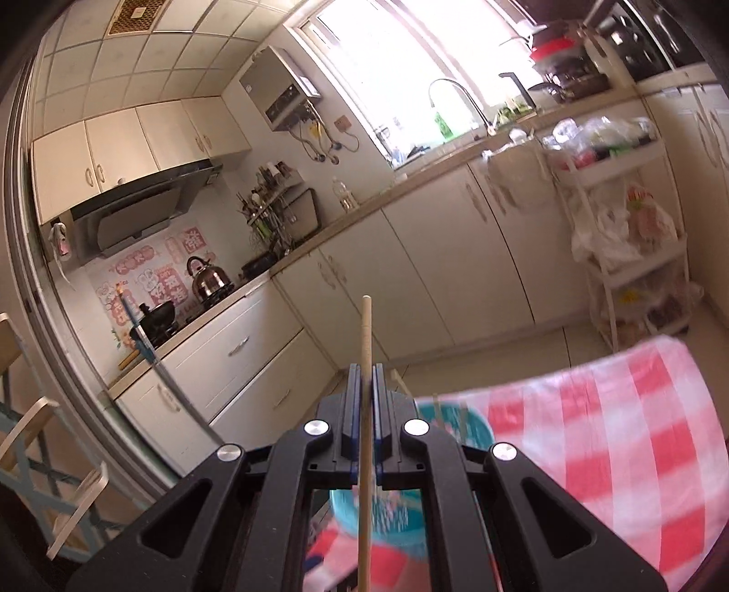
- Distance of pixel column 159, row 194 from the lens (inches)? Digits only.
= 46.1
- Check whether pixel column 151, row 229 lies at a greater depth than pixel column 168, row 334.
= Yep
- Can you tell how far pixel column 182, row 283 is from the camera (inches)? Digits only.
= 60.1
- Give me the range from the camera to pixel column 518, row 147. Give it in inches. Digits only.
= 23.1
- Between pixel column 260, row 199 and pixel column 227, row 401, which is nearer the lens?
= pixel column 227, row 401
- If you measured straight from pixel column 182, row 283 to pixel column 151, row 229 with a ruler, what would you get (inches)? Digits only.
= 17.4
